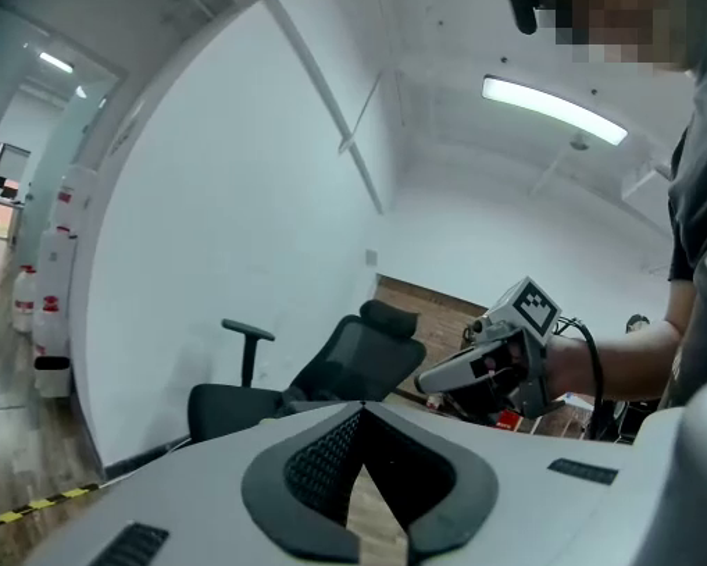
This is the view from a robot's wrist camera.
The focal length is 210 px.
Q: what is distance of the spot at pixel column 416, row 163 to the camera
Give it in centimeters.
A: 264.7 centimeters
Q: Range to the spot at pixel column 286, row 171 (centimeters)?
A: 104.1 centimeters
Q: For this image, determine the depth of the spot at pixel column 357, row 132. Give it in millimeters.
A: 1401 millimeters
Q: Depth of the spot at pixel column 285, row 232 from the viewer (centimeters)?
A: 119.0 centimeters
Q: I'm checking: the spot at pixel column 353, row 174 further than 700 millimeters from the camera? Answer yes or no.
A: Yes
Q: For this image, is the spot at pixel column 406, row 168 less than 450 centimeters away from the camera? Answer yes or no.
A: Yes
